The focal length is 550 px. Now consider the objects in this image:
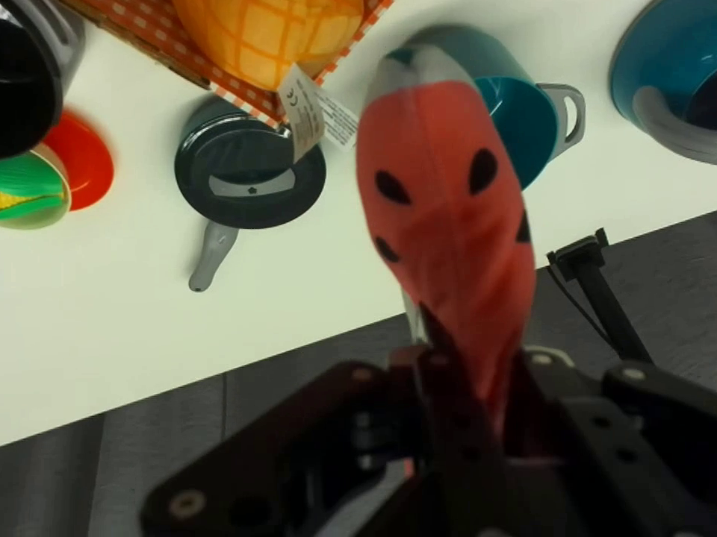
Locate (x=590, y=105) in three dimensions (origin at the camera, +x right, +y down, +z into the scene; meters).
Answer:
(0.200, -0.141, 0.476)

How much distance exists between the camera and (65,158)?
1.336ft

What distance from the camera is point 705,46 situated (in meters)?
0.38

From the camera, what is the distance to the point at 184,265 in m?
0.54

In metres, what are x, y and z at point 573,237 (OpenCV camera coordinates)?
(0.240, -0.035, 0.614)

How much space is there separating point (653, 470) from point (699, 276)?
2.971 feet

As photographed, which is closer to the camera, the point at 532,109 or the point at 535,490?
the point at 535,490

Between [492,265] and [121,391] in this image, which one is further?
[121,391]

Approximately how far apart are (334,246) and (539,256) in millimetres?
244

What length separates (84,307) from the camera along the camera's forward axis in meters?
0.56

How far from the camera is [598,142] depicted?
51.1cm

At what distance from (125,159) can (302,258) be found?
196 millimetres

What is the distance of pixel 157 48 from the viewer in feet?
0.87

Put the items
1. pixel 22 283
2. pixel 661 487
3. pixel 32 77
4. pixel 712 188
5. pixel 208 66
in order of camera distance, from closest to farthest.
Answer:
1. pixel 661 487
2. pixel 208 66
3. pixel 32 77
4. pixel 22 283
5. pixel 712 188

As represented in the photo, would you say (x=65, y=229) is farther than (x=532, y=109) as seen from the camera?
Yes

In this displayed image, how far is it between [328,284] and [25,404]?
1.387ft

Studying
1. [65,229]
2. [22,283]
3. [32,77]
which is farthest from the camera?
[22,283]

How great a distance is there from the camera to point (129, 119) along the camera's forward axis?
0.41 m

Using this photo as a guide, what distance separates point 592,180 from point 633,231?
0.12 metres

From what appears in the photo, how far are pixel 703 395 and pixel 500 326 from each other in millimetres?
44

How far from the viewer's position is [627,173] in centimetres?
55.1

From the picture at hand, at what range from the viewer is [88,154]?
414mm

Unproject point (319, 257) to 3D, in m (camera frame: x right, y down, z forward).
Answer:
(-0.041, -0.011, 0.565)
